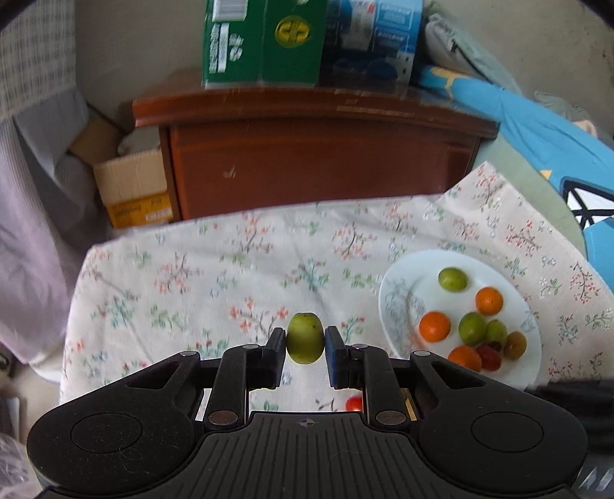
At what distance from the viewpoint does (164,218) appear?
456 millimetres

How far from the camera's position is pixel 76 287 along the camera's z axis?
25.2 centimetres

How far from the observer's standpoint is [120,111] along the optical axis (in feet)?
1.650

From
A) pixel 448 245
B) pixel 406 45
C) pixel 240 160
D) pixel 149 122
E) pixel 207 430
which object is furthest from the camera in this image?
pixel 406 45

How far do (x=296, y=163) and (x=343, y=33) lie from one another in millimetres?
335

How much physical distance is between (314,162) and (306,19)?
17.2 cm

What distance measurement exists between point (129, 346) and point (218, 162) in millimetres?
210

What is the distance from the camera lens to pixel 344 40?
41.6cm

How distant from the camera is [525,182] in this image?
32.6cm

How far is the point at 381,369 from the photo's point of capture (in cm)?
8.9

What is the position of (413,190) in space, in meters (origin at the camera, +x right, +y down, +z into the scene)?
(0.163, -0.115, 0.412)

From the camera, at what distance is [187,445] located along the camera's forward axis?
4.7cm

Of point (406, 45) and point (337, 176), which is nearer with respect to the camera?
point (337, 176)

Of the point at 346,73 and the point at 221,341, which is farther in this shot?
the point at 346,73

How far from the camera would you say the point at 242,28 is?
19.1cm

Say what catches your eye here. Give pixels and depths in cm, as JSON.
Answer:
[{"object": "floral cotton cloth", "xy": [215, 269], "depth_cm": 29.5}, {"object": "small oval green fruit", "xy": [306, 337], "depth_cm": 15.2}]

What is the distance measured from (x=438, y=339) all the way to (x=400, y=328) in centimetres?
3.8

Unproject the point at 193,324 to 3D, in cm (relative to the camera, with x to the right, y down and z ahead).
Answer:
(-10.6, 5.4, 24.7)
